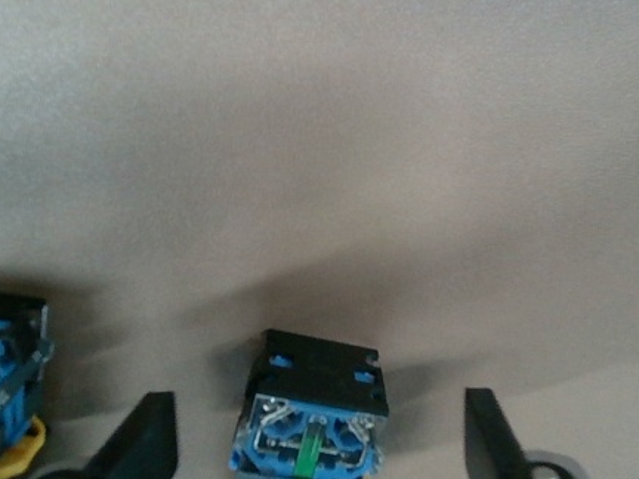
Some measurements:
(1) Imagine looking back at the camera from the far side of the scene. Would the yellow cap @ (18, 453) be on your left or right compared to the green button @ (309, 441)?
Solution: right
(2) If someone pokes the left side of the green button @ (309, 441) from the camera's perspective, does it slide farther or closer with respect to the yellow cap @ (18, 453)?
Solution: farther
